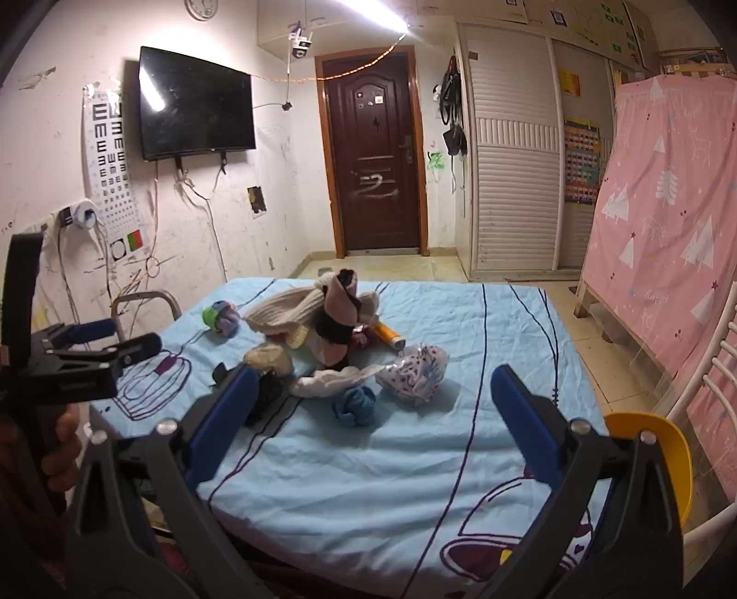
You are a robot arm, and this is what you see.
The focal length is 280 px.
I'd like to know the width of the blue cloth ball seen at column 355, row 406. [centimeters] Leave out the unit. 3.5
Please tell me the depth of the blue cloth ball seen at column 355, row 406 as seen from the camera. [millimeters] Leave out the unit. 210
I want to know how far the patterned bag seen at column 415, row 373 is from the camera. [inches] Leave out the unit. 9.4
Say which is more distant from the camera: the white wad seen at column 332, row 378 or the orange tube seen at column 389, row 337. orange tube
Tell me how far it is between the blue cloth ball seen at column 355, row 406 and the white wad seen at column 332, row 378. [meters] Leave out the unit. 0.029
